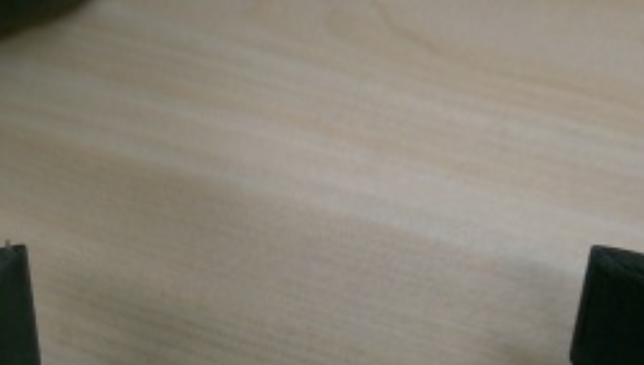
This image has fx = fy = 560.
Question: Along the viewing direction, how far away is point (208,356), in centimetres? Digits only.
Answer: 10.5

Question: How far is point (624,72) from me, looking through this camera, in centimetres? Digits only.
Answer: 14.2

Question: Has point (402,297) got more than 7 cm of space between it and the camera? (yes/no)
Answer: Yes

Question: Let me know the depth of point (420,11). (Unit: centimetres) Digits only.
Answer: 15.2

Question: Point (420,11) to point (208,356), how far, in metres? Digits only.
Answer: 0.103

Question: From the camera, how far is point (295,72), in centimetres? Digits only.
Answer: 14.2

